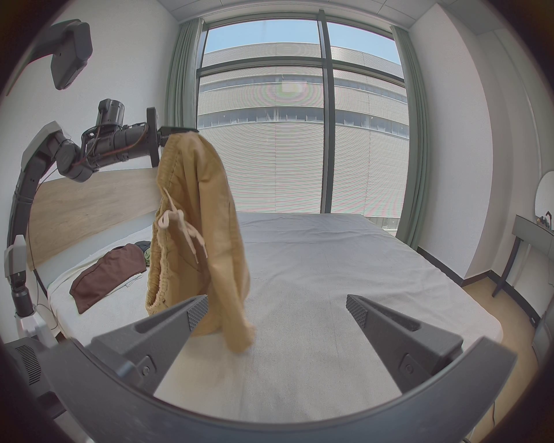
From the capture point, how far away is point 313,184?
1504 mm

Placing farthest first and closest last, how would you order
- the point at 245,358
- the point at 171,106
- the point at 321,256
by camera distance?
the point at 171,106 → the point at 321,256 → the point at 245,358

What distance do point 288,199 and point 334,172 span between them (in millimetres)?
533

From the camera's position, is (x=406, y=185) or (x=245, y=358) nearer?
(x=245, y=358)

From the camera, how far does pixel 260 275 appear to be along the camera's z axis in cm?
54.1

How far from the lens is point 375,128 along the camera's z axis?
1.195 metres

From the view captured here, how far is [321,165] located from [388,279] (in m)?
1.262

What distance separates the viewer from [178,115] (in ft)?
3.678

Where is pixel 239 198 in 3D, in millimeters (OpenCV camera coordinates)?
(-392, -239, 1531)

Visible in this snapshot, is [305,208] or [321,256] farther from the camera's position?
[305,208]

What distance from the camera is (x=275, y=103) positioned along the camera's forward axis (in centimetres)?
126.2

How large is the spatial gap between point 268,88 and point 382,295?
6.064 ft

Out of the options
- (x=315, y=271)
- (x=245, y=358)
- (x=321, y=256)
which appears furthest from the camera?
(x=321, y=256)

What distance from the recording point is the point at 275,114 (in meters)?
1.297

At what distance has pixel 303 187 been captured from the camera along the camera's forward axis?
1512 mm

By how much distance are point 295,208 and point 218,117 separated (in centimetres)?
126.2

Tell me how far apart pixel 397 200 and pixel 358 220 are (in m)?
0.680

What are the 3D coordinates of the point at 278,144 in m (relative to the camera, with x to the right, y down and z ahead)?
(0.012, -0.765, 1.386)

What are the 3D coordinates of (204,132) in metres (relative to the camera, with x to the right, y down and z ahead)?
(-0.754, -0.925, 1.324)

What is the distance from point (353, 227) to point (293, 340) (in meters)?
0.941

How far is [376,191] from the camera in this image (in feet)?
4.513

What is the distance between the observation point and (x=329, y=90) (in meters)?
1.104

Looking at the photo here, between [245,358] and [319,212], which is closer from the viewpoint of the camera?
[245,358]
